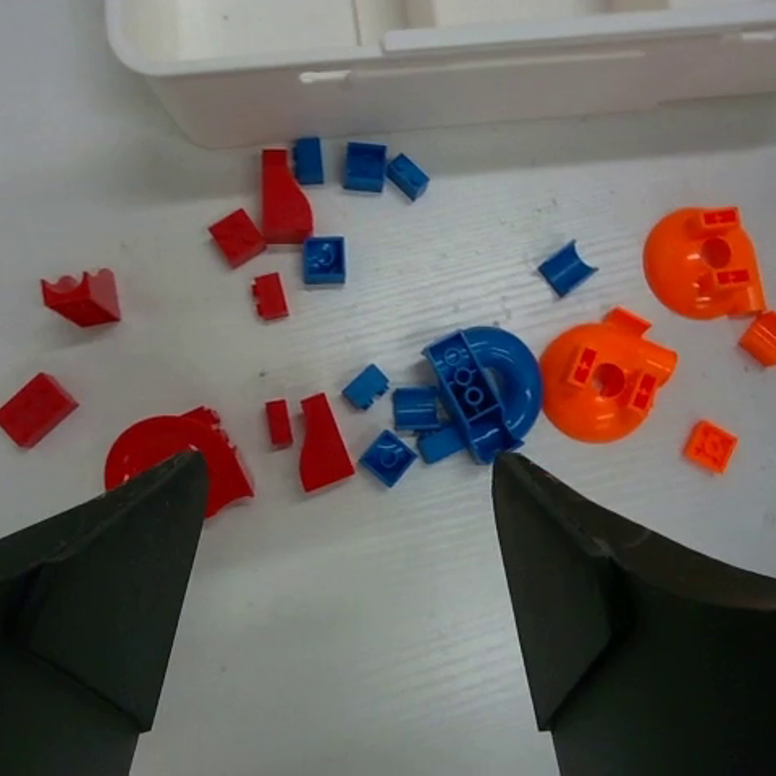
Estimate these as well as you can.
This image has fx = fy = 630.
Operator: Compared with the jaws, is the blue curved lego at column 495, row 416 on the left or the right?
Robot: Right
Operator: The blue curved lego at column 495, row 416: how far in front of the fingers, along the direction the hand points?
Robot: 5.8 cm
